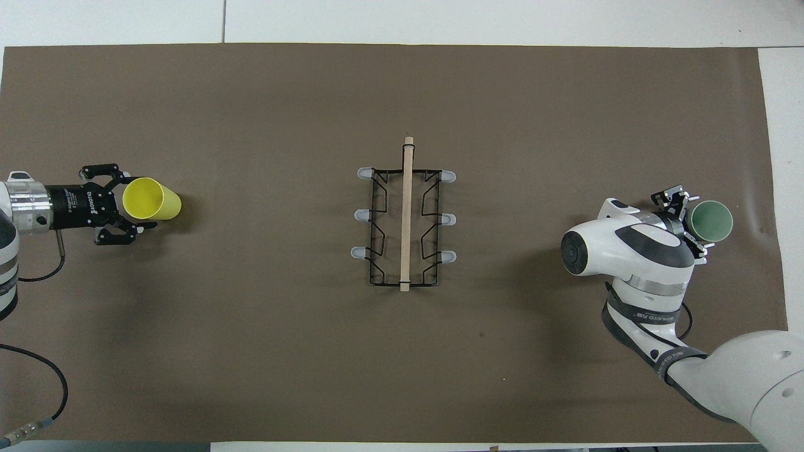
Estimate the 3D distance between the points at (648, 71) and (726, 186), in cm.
28.0
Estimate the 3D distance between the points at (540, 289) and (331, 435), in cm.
48.9
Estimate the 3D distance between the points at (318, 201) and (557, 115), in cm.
52.1
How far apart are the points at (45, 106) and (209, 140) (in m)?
0.352
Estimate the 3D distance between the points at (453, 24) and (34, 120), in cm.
89.1
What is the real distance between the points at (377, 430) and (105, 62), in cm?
92.6
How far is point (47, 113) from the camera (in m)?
0.888
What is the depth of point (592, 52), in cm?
90.2
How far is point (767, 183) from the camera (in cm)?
87.0
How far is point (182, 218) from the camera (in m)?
0.853
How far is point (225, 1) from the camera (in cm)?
91.6
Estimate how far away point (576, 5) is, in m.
0.914
